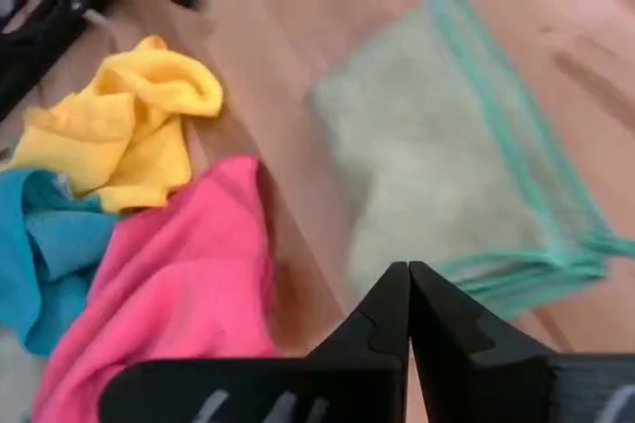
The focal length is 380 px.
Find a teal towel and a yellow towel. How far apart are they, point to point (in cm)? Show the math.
Teal towel: at (53, 228), depth ≈ 27.8 cm
Yellow towel: at (105, 139), depth ≈ 30.1 cm
Difference in the image plane ≈ 7.4 cm
Depth difference = 30.1 − 27.8 = 2.3 cm
Distance = √(difference in the image plane² + depth difference²) = √(7.4² + 2.3²) = 7.7 cm
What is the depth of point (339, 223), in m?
0.238
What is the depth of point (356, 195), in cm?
23.7
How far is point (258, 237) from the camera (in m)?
0.250
